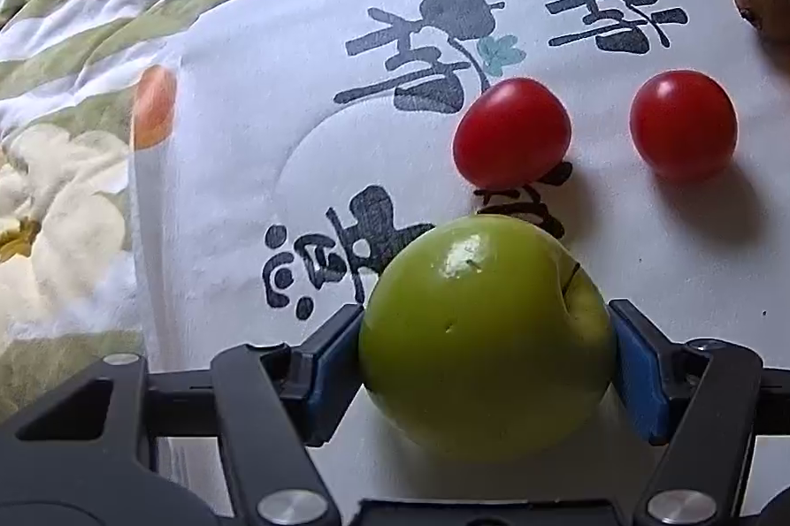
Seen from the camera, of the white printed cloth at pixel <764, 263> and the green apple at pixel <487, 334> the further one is the white printed cloth.
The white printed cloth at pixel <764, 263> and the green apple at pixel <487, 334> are 10 centimeters apart.
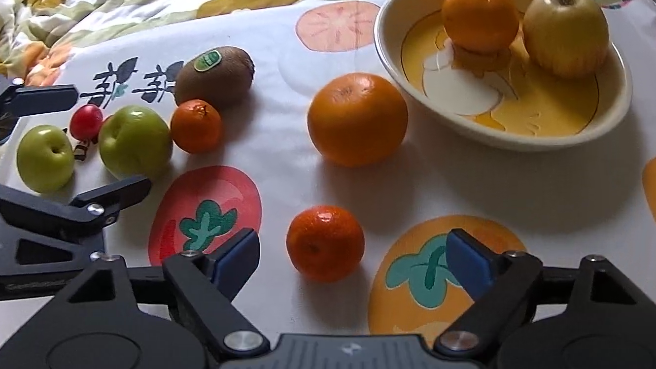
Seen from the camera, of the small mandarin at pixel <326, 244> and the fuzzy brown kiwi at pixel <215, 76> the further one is the fuzzy brown kiwi.
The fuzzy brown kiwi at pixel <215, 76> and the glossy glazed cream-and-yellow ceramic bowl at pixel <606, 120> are 26 centimeters apart.
